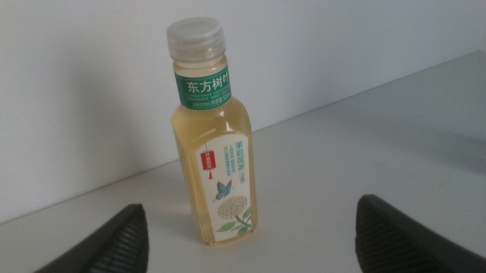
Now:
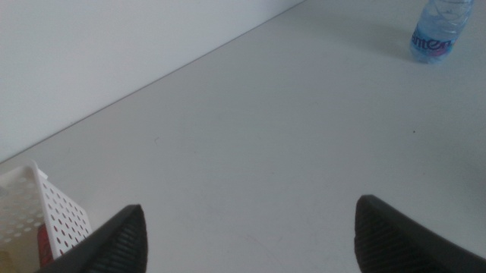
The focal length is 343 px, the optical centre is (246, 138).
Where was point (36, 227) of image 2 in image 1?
out of view
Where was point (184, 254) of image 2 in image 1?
out of view
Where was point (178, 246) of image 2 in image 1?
out of view
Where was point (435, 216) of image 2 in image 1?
out of view
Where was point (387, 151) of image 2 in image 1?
out of view
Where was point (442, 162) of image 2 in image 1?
out of view
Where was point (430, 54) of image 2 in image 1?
out of view
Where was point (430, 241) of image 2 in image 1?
on the gripper
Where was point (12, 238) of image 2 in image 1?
out of view
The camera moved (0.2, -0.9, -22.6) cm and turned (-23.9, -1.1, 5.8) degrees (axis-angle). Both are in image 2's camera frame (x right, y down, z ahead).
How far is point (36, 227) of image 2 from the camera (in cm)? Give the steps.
In image 1: out of view, so can't triangulate
Depth ≈ 48.6 cm
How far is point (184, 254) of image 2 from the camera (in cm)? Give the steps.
In image 1: out of view, so can't triangulate
Depth ≈ 47.2 cm
